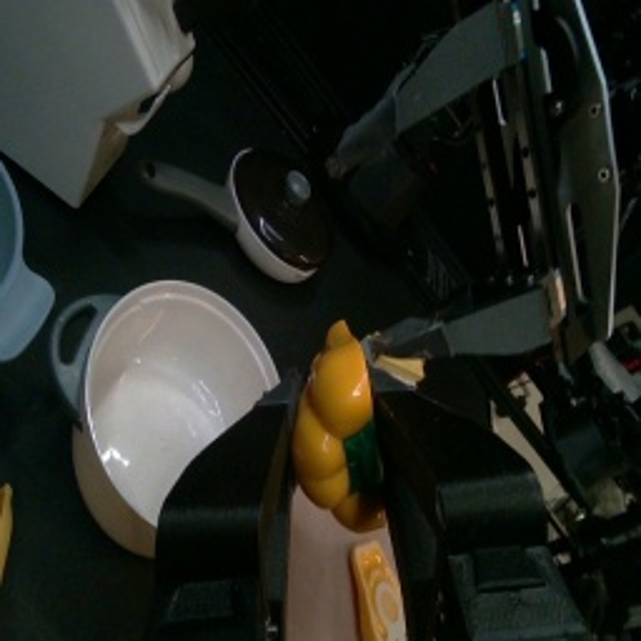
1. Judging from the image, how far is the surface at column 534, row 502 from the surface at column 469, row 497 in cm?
1.2
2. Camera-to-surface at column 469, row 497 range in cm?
7.2
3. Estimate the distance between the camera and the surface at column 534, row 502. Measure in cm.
7.2
